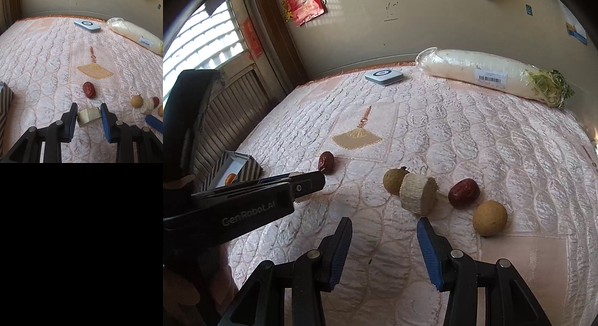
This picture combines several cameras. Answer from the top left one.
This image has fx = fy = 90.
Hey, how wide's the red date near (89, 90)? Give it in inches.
~0.7 inches.
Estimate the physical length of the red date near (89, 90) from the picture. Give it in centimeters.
~2.9 centimeters.
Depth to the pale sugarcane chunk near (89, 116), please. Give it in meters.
~0.097 meters.
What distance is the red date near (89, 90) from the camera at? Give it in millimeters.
~146 millimeters.
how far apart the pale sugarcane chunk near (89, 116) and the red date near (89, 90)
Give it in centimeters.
~5.6 centimeters.
